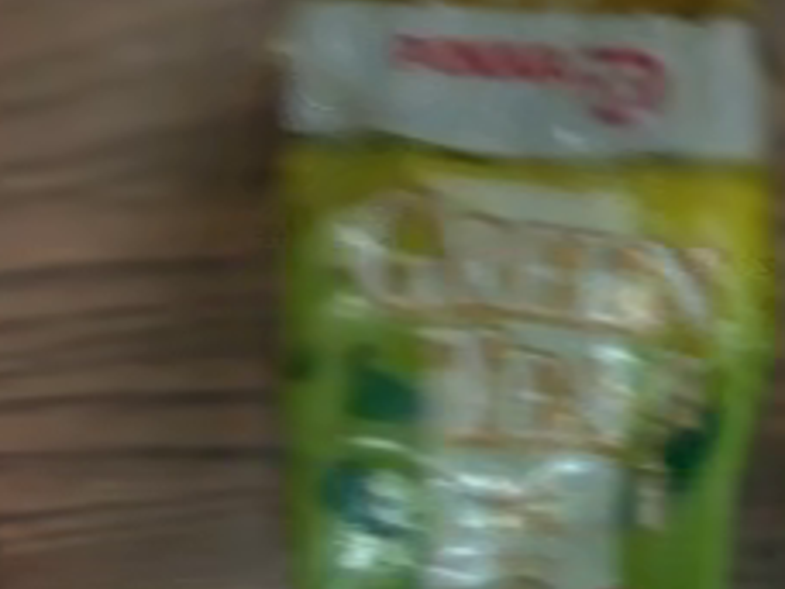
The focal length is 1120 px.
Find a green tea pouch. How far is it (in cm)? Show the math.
Position in the image: (525, 80)
Opposite edges: (286, 354), (768, 347)
Size in the image = sqrt((768 - 286)^2 + (354 - 347)^2) = 482 px
Real size ≈ 5.8 cm
Depth = focal length * real size / size in the image = 1120 * 5.8 / 482 = 13.5 cm
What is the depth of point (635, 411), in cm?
13.0
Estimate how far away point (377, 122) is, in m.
0.127
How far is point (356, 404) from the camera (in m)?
0.134
